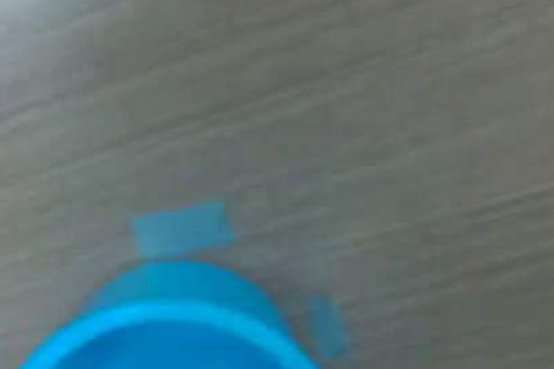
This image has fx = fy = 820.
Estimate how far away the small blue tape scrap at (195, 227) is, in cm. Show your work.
True span ~ 3.3 cm
Edge pixels: (136, 239), (228, 221)
Span in pixels = sqrt((228 - 136)**2 + (239 - 221)**2) = 94 px
Distance from the camera = focal length * true span / span in pixels = 820 * 3.3 / 94 = 28.8 cm
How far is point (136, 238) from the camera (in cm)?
29.2
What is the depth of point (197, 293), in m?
0.231
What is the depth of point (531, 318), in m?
0.292
